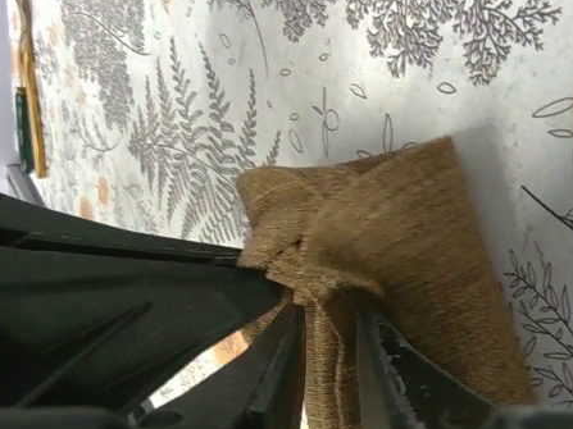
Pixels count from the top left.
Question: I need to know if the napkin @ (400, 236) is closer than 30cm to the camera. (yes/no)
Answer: Yes

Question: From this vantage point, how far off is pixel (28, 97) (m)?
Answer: 0.510m

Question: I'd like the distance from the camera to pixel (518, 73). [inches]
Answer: 4.7in

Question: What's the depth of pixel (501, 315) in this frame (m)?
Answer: 0.126m

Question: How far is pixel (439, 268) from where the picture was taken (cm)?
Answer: 12.6cm

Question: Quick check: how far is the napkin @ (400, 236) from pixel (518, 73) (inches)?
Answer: 1.7in

